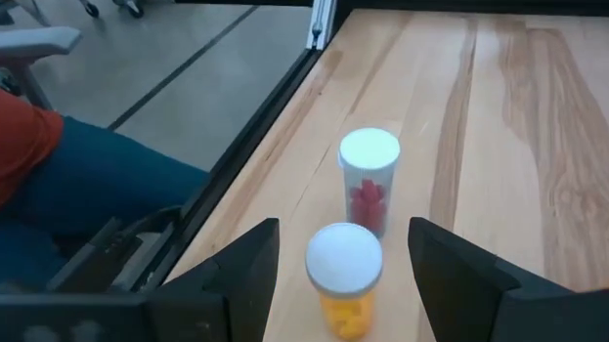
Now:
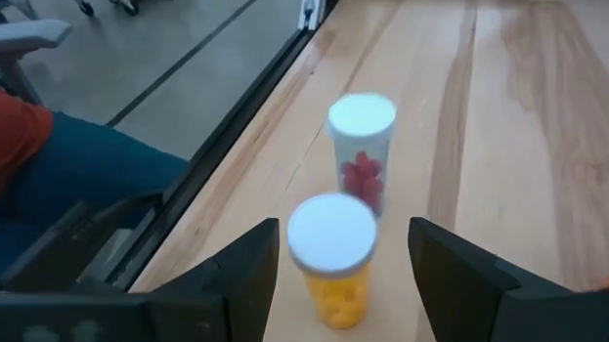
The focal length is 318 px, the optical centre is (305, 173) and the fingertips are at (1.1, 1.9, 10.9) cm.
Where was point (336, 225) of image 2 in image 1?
[348, 252]
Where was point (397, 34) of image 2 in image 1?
[401, 57]
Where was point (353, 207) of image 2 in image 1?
[362, 236]
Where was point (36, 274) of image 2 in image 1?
[76, 285]
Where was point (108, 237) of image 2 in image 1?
[133, 251]
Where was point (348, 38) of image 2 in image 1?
[354, 60]
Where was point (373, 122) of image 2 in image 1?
[380, 156]
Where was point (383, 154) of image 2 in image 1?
[388, 183]
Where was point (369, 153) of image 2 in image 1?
[375, 181]
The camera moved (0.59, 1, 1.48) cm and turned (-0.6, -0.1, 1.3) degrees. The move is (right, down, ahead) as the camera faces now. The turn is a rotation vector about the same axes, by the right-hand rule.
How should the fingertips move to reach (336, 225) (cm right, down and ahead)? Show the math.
Match in image 1: (348, 252)
Lens distortion: small
Without the rotation = (348, 252) rotated by (0.6, 0.1, -1.3) degrees = (350, 247)
Shift in y = 247 - 225 = 22 px
Pixels from centre = 247 - 173 = 74 px
Depth = (focal length * move down - pixels from centre * move ahead) / shift = (318 * 1 - 74 * 1.48) / 22 = (318 - 109.52) / 22 = 208.48 / 22 = 9.5 cm
Right of the camera = (x - centre x) * depth / focal length = (336 - 305) * 9.5 / 318 = 0.9 cm
Down from the camera = (y - centre y) * depth / focal length = (225 - 173) * 9.5 / 318 = 1.6 cm
From the fingertips = (right, down, depth) - fingertips = (0.9, 1.6, 9.5) - (1.1, 1.9, 10.9) = (-0.2, -0.3, -1.4) cm
Between the fingers? yes
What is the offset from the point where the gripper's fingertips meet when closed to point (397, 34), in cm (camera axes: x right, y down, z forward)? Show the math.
Match in image 1: (401, 57)
Lens distortion: small
Without the rotation = (401, 57) rotated by (0.6, 0.1, -1.3) degrees = (399, 51)
Shift in y = 51 - 34 = 17 px
Pixels from centre = 51 - 173 = -122 px
Depth = (focal length * move down - pixels from centre * move ahead) / shift = (318 * 1 - (-122) * 1.48) / 17 = (318 - (-180.56)) / 17 = 498.56 / 17 = 29.3 cm
Right of the camera = (x - centre x) * depth / focal length = (397 - 305) * 29.3 / 318 = 8.5 cm
Down from the camera = (y - centre y) * depth / focal length = (34 - 173) * 29.3 / 318 = -12.8 cm
From the fingertips = (right, down, depth) - fingertips = (8.5, -12.8, 29.3) - (1.1, 1.9, 10.9) = (7.4, -14.7, 18.4) cm
Between the fingers? no
